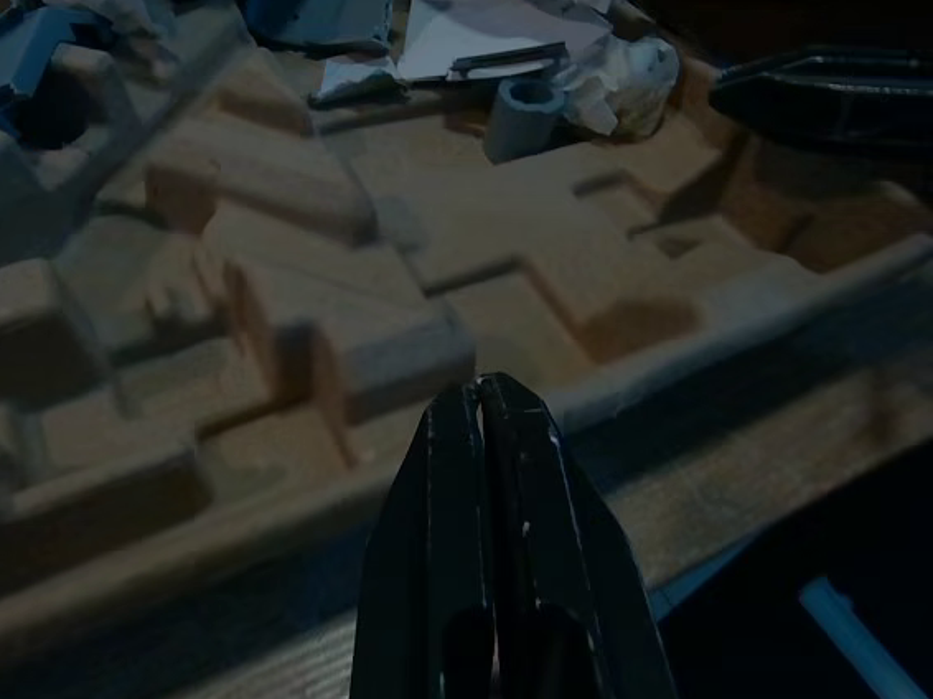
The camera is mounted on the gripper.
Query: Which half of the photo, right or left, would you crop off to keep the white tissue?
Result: left
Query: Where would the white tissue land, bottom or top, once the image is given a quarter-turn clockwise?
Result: bottom
